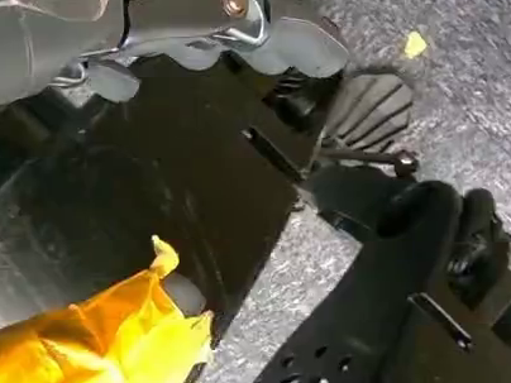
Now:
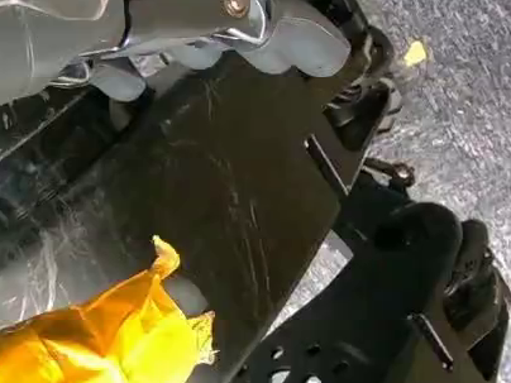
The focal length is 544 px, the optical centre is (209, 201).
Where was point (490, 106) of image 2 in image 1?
[507, 81]
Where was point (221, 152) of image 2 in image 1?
[145, 152]
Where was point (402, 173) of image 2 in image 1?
[405, 160]
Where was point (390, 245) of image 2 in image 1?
[394, 232]
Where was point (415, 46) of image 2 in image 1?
[413, 37]
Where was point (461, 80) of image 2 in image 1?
[469, 60]
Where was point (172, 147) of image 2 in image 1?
[89, 154]
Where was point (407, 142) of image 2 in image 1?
[430, 134]
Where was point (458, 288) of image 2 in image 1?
[470, 262]
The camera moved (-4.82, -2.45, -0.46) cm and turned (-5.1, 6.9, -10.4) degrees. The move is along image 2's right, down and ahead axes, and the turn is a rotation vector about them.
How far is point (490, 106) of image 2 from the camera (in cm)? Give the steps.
Match in image 1: (507, 81)
Lens distortion: small
Without the rotation = (507, 81) rotated by (5.1, -6.9, 10.4) degrees = (452, 86)
Parallax in x = 452 − 490 = -38 px
Pixels from centre = 452 − 209 = 243 px
Depth = (focal length × move right − pixels from centre × move ahead) / parallax = (544 × (-4.82) − 243 × (-0.46)) / (-38) = (-2622.08 − (-111.78)) / (-38) = -2510.3 / (-38) = 66.1 cm
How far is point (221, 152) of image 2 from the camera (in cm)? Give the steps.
Match in image 1: (145, 152)
Lens distortion: small
Without the rotation = (145, 152) rotated by (5.1, -6.9, 10.4) degrees = (91, 84)
Parallax in x = 91 − 221 = -130 px
Pixels from centre = 91 − 209 = -118 px
Depth = (focal length × move right − pixels from centre × move ahead) / parallax = (544 × (-4.82) − (-118) × (-0.46)) / (-130) = (-2622.08 − 54.28) / (-130) = -2676.36 / (-130) = 20.6 cm
